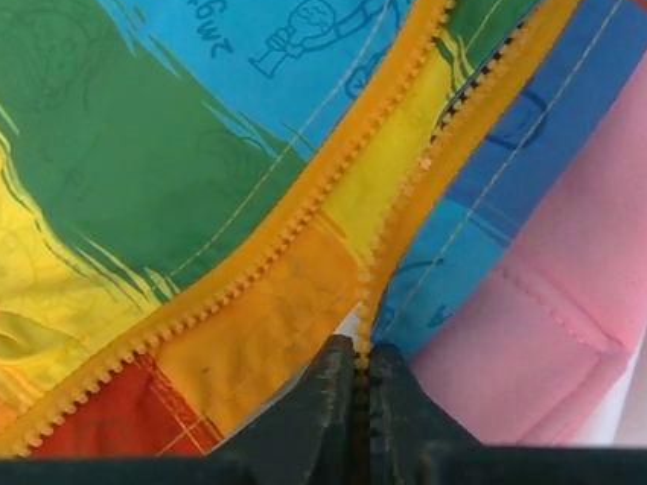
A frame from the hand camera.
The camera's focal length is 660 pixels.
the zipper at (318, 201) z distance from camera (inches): 6.4
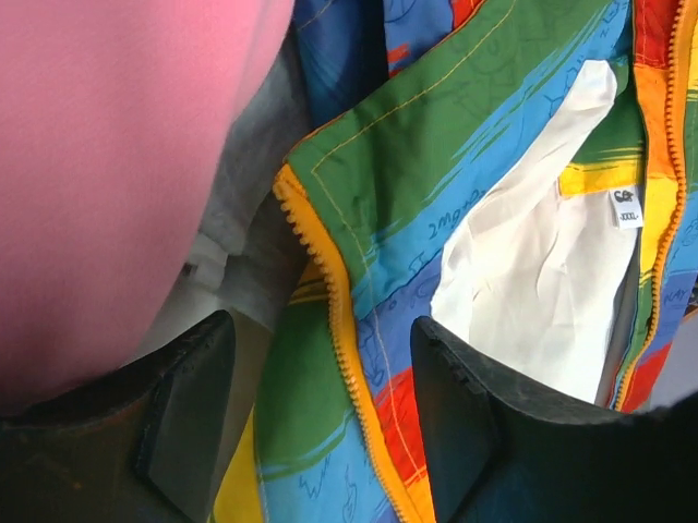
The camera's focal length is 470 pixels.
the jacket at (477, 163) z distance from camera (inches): 6.0
